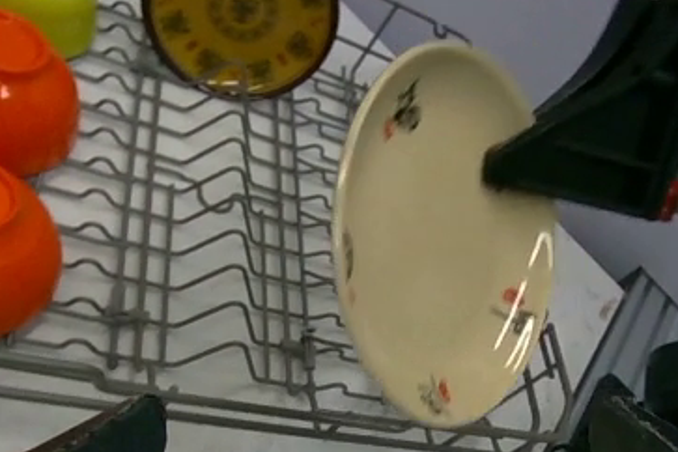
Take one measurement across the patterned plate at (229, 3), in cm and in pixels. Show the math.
True span ~ 14.6 cm
Edges: (142, 3), (337, 3)
Apparent span = 337 - 142 = 195 px
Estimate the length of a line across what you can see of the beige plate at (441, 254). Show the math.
True span ~ 14.7 cm
Edges: (443, 43), (443, 426)
Apparent span = 426 - 43 = 383 px
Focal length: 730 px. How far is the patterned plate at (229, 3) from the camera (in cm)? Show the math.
Distance = focal length * true span / apparent span = 730 * 14.6 / 195 = 54.7 cm
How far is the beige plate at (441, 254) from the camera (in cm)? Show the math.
Distance = focal length * true span / apparent span = 730 * 14.7 / 383 = 28.0 cm
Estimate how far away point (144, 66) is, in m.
0.569
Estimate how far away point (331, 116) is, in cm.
67.3
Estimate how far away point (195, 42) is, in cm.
57.3
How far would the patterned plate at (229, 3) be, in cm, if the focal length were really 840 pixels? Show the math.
Distance = focal length * true span / apparent span = 840 * 14.6 / 195 = 62.9 cm
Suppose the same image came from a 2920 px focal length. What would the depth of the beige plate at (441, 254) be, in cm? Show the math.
Distance = focal length * true span / apparent span = 2920 * 14.7 / 383 = 112.1 cm
